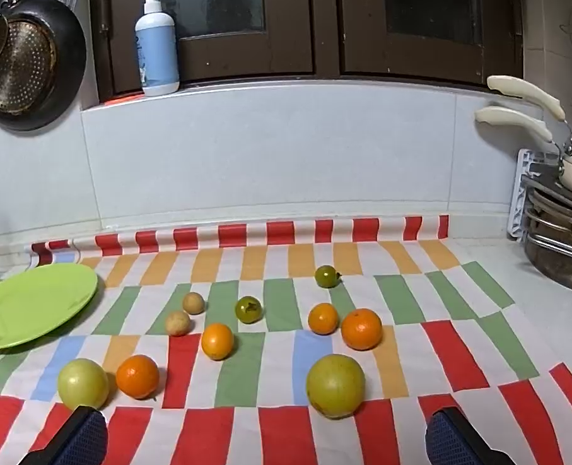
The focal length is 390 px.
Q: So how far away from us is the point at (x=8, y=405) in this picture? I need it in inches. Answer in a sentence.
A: In this image, the depth of the point at (x=8, y=405) is roughly 11.3 in.
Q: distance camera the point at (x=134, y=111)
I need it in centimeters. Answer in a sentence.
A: Measured from the camera, the point at (x=134, y=111) is 54.9 cm away.
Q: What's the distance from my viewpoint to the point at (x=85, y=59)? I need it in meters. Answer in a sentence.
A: From the viewpoint of this photo, the point at (x=85, y=59) is 0.500 m away.
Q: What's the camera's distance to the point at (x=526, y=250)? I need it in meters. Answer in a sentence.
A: The camera sees the point at (x=526, y=250) at a depth of 0.575 m.
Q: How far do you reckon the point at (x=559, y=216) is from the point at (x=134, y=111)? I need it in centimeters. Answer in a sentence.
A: The actual distance between the point at (x=559, y=216) and the point at (x=134, y=111) is close to 64.5 cm.
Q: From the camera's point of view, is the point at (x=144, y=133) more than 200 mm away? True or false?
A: true
